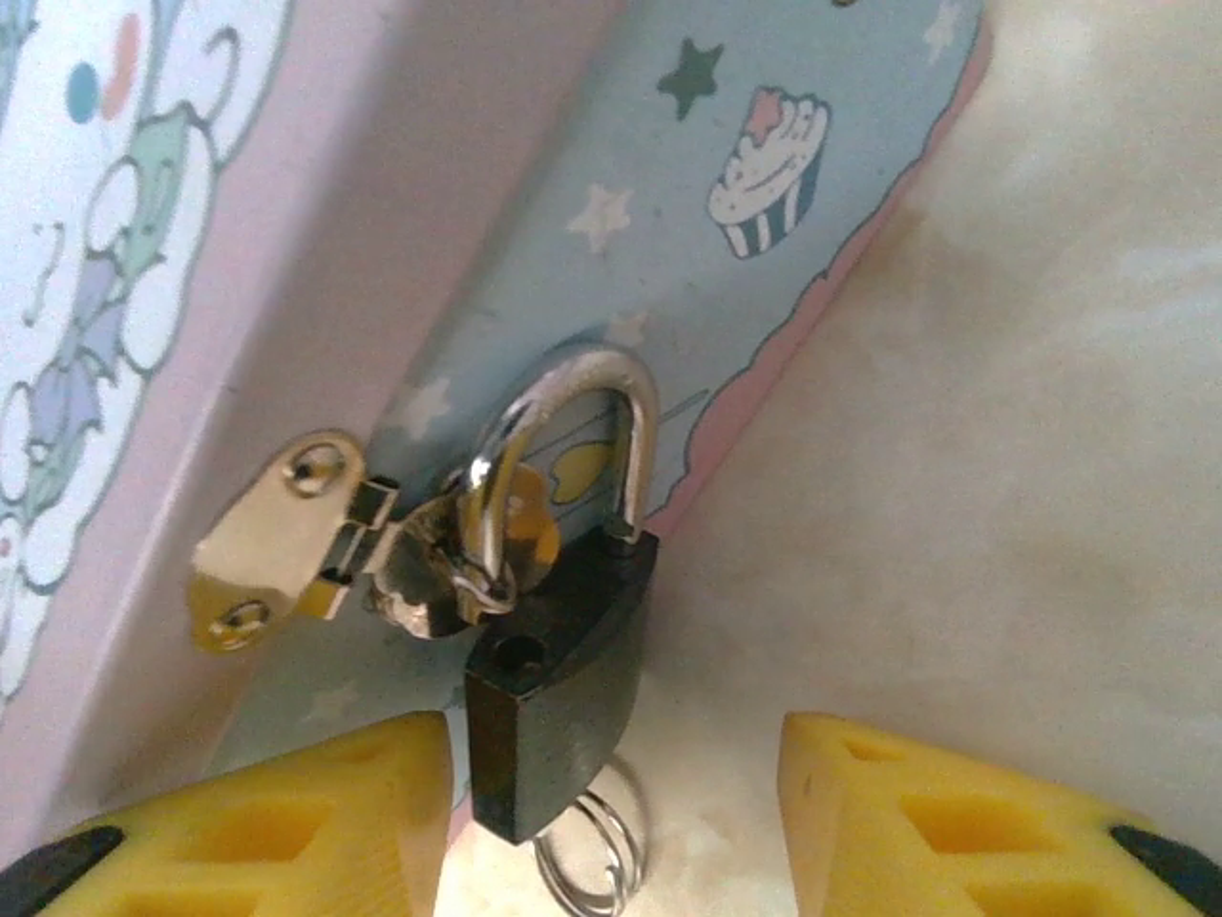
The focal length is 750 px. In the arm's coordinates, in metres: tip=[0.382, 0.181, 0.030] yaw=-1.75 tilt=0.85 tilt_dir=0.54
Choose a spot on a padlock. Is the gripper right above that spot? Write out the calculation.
Padlock: pixel (554, 698)
Where the gripper would land: (616, 750)
Offset right in the image ≈ 0.001 m
Offset up in the image ≈ 0.007 m
Image right, in the arm's axes = (cos(yaw), sin(yaw)) = (cos(-1.75), sin(-1.75)) = (-0.178, -0.984)
Image up, in the arm's axes = (-sin(yaw), cos(yaw)) = (0.984, -0.178)
Move = offset right · image right + offset up · image up = 0.001 · (-0.178, -0.984) + 0.007 · (0.984, -0.178) = (0.007, -0.002) m
Goal = tip + move = (0.382, 0.181) + (0.007, -0.002) = (0.389, 0.179) m
Distance to move = √(0.007² + (-0.002)²) = 0.007 m
Lined up (within 0.02 m)? 0.007 < 0.02, so yes
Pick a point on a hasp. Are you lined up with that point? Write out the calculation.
Hasp: pixel (287, 545)
Where the gripper would land: (616, 750)
Offset right in the image ≈ -0.001 m
Offset up in the image ≈ 0.023 m
Image right, in the arm's axes = (cos(yaw), sin(yaw)) = (cos(-1.75), sin(-1.75)) = (-0.178, -0.984)
Image up, in the arm's axes = (-sin(yaw), cos(yaw)) = (0.984, -0.178)
Move = offset right · image right + offset up · image up = -0.001 · (-0.178, -0.984) + 0.023 · (0.984, -0.178) = (0.023, -0.003) m
Goal = tip + move = (0.382, 0.181) + (0.023, -0.003) = (0.405, 0.178) m
Distance to move = √(0.023² + (-0.003)²) = 0.023 m
Lined up (within 0.02 m)? 0.023 ≥ 0.02, so no
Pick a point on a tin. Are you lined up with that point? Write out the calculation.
Tin: pixel (764, 287)
Where the gripper would land: (616, 750)
Offset right in the image ≈ 0.022 m
Offset up in the image ≈ 0.055 m
Image right, in the arm's axes = (cos(yaw), sin(yaw)) = (cos(-1.75), sin(-1.75)) = (-0.178, -0.984)
Image up, in the arm's axes = (-sin(yaw), cos(yaw)) = (0.984, -0.178)
Move = offset right · image right + offset up · image up = 0.022 · (-0.178, -0.984) + 0.055 · (0.984, -0.178) = (0.050, -0.031) m
Goal = tip + move = (0.382, 0.181) + (0.050, -0.031) = (0.432, 0.150) m
Distance to move = √(0.050² + (-0.031)²) = 0.059 m
Lined up (within 0.02 m)? 0.059 ≥ 0.02, so no
